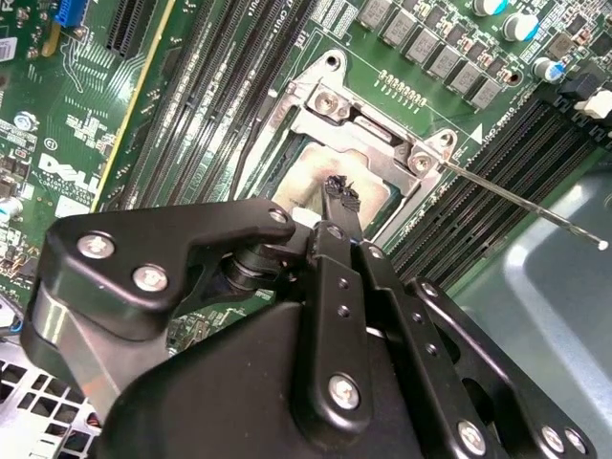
distance the cpu cover at (369, 143) to the surface at (603, 374)	115 millimetres
straight-line distance the surface at (506, 237) to the surface at (586, 294)	42 millimetres
depth margin the surface at (198, 186) over the surface at (54, 243)	99 millimetres
the cpu cover at (369, 143) depth (from camera)	149 millimetres
